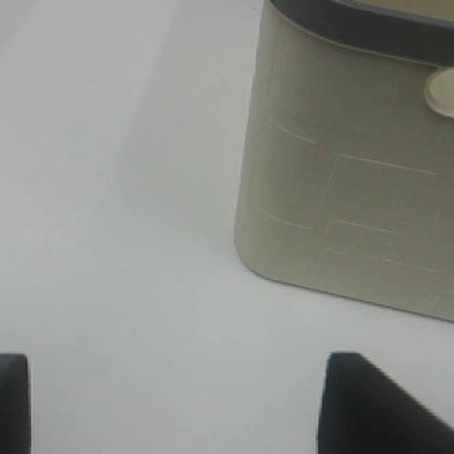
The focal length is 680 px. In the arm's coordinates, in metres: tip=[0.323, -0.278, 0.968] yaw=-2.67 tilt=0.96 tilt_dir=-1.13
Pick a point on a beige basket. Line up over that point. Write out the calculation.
Beige basket: pixel (420, 182)
Going straight down, the gripper lands: below the picture
Offset right in the picture ≈ 0.123 m
Offset up in the picture ≈ 0.152 m
Picture right, in the arm's axes = (cos(yaw), sin(yaw)) = (cos(-2.67), sin(-2.67)) = (-0.891, -0.454)
Picture up, in the arm's axes = (-sin(yaw), cos(yaw)) = (0.454, -0.891)
Move = offset right × picture right + offset up × picture up = 0.123 × (-0.891, -0.454) + 0.152 × (0.454, -0.891) = (-0.041, -0.191) m
Target = tip + move = (0.323, -0.278) + (-0.041, -0.191) = (0.282, -0.469) m
Distance to move = √((-0.041)² + (-0.191)²) = 0.195 m
Lined up to begin with (within 0.02 m)? 0.195 ≥ 0.02, so no
